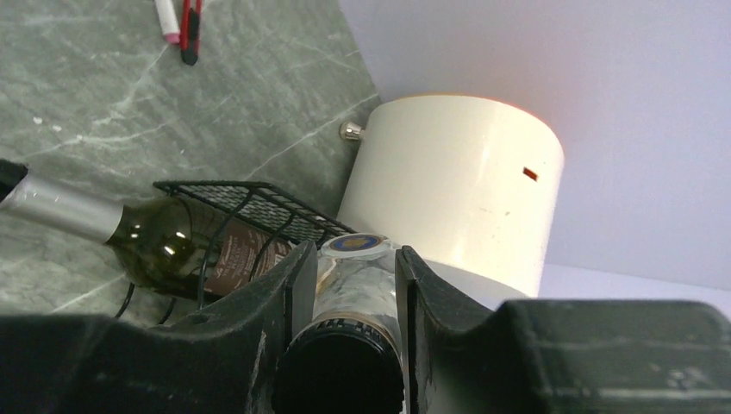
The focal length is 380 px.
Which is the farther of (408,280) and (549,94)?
(549,94)

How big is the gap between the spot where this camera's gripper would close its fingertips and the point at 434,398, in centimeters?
8.7

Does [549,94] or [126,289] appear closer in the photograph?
[126,289]

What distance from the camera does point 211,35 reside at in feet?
1.11

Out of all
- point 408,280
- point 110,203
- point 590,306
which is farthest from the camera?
point 110,203

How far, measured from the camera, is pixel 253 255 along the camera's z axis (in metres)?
0.29

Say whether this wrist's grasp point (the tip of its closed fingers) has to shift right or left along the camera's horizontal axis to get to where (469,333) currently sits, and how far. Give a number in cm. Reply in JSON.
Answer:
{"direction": "right", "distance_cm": 1.6}

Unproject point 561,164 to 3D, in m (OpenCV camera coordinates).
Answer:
(0.206, -0.044, 0.405)

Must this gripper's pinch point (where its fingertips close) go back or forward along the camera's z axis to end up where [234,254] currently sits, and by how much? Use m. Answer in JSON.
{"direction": "forward", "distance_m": 0.132}

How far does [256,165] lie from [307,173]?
7.3 cm

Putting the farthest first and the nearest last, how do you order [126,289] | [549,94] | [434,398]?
[549,94], [126,289], [434,398]

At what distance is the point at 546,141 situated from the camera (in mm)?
369

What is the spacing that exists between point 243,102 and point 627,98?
0.41 meters

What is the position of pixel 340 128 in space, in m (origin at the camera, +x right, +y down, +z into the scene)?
(-0.041, -0.100, 0.488)

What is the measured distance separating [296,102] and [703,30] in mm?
401

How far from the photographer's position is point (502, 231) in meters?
0.33

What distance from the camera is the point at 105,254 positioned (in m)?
0.28

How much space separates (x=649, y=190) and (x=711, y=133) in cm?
10.0

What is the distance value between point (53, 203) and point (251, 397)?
215mm

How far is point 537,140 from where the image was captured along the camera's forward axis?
0.36 m

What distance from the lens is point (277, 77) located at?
1.318ft

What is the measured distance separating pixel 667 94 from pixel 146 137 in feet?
1.66

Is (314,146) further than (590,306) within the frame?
Yes

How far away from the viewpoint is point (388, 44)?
0.49 meters

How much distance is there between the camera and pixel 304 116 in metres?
0.44

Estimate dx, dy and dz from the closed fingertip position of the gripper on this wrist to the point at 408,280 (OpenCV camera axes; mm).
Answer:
(15, 2, -49)

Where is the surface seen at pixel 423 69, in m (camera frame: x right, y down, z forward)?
(0.068, -0.180, 0.495)
